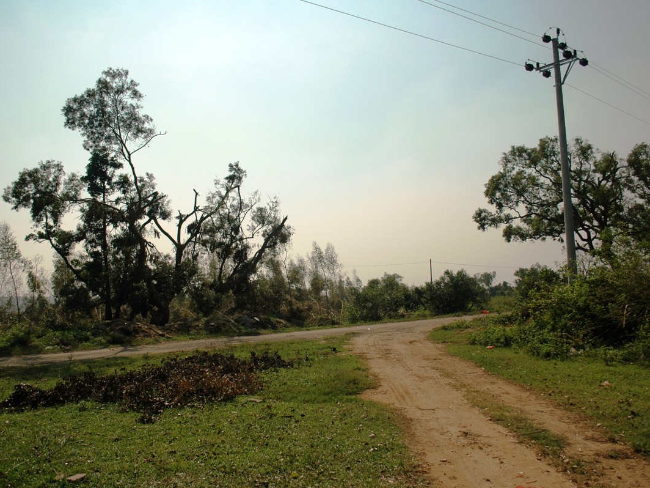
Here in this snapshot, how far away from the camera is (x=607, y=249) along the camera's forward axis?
1354 cm

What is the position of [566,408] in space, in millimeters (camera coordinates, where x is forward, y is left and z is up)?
(7365, -4137, -2826)

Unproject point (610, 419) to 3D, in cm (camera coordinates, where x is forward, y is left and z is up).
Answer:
(655, -435, -268)

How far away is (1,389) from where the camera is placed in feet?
29.8

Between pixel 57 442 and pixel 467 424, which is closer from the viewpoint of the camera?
pixel 57 442

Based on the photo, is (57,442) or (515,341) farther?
(515,341)

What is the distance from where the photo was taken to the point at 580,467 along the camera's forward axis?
5.12m

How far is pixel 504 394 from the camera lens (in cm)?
855

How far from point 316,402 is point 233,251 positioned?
2768 cm

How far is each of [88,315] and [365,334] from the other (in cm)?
1918

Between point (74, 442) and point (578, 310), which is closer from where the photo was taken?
point (74, 442)

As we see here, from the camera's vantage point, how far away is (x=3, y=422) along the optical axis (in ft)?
20.8

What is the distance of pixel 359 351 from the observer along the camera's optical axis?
1575 centimetres

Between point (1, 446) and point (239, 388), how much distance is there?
14.7 ft

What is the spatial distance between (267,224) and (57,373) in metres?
25.3

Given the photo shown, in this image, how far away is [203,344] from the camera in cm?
1926

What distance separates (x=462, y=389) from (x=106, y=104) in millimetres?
28556

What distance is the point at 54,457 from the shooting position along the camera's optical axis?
4.96m

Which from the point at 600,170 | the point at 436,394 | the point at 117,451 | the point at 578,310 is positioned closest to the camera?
the point at 117,451

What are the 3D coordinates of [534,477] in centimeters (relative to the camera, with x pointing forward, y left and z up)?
(494, -241, -270)

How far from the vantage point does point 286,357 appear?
14223mm

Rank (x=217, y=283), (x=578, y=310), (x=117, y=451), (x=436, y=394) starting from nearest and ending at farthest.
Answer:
(x=117, y=451), (x=436, y=394), (x=578, y=310), (x=217, y=283)

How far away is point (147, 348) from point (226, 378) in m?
10.7
